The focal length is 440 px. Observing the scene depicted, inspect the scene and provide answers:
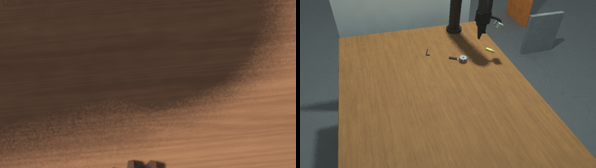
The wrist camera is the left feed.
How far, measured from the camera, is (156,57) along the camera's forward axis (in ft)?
0.603

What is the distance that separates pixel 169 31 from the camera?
179 millimetres

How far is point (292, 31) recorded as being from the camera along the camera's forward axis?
0.182m

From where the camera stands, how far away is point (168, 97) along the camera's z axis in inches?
7.60

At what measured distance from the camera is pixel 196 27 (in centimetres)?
17.9
